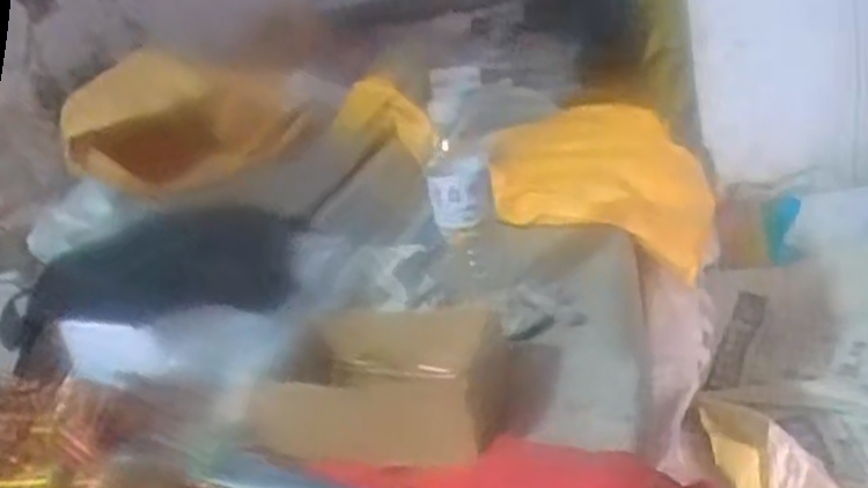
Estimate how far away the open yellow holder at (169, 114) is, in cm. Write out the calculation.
Opposite edges: (64, 102), (289, 144)
Physical size ≈ 30.3 cm
Size in the image = √((289 - 64)² + (144 - 102)²) = 229 px
Focal length ≈ 910 px
Distance from the camera = focal length × physical size / size in the image = 910 × 30.3 / 229 = 120.4 cm
